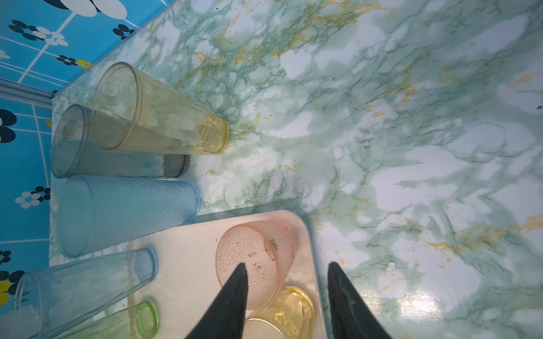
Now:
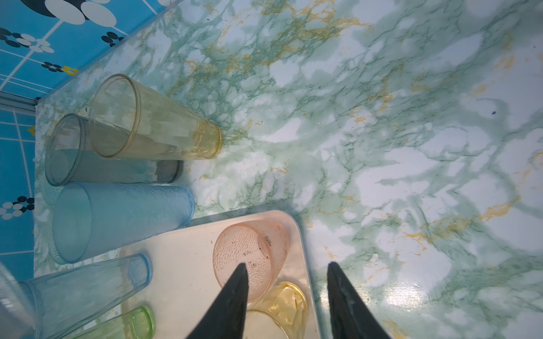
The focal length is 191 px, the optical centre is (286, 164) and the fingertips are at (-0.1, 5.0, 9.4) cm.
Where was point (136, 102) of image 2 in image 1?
[137, 91]
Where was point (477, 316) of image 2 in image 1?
out of view
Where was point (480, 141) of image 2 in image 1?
[521, 140]
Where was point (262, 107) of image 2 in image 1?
[271, 100]
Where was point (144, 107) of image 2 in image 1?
[151, 99]
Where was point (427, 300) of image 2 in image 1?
[451, 318]
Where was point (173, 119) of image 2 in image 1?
[180, 111]
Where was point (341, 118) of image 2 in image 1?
[357, 113]
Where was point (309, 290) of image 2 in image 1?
[318, 297]
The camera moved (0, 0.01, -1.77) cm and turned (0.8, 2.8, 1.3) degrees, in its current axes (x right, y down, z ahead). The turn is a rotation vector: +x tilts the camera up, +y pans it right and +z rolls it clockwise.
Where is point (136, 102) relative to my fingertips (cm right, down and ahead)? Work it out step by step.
In image 1: (137, 91)
Lens distortion: small
With the camera's turn undone = (137, 91) rotated by (-0.8, -2.8, -1.3) degrees = (121, 95)
Parallax in x = 121 - 136 = -15 px
Pixels from centre = 121 - 286 = -165 px
Depth = (focal length * move right - pixels from centre * move ahead) / parallax = (191 * 0 - (-165) * (-1.77)) / (-15) = (0 - 292.05) / (-15) = -292.05 / (-15) = 19.5 cm
Right of the camera ~ -15.5 cm
Down from the camera ~ -6.0 cm
From the fingertips = (right, down, depth) - fingertips = (-15.5, -6.0, 19.5) - (-0.1, 5.0, 9.4) = (-15.4, -11.0, 10.1) cm
Is that point where the fingertips would close? no
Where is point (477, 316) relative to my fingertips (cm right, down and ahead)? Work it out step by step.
In image 1: out of view, so can't triangulate
Estimated depth ~ 18.9 cm
Right of the camera ~ 19.0 cm
Down from the camera ~ 14.3 cm
From the fingertips = (right, down, depth) - fingertips = (19.0, 14.3, 18.9) - (-0.1, 5.0, 9.4) = (19.1, 9.3, 9.5) cm
Is that point where the fingertips would close? no
